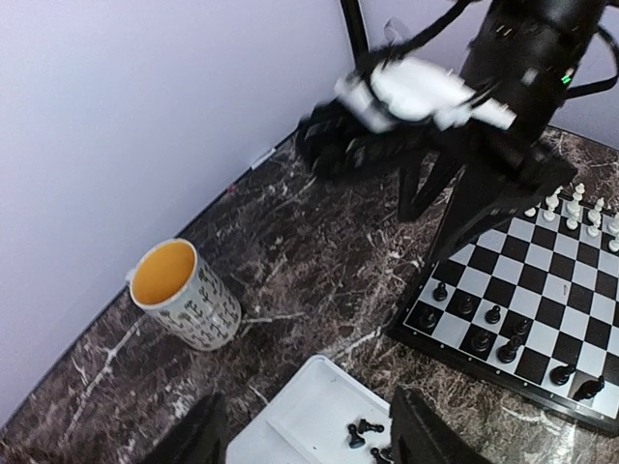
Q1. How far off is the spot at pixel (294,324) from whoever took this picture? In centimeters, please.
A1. 37.9 centimeters.

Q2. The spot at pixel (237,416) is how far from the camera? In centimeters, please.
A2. 32.1 centimeters.

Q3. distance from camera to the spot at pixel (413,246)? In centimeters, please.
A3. 40.0 centimeters.

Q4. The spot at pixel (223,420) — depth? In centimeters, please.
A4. 7.4 centimeters.

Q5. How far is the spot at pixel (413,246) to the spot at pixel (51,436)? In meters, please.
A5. 0.607 meters.

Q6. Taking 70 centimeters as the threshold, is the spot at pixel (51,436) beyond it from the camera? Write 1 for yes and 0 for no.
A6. 0

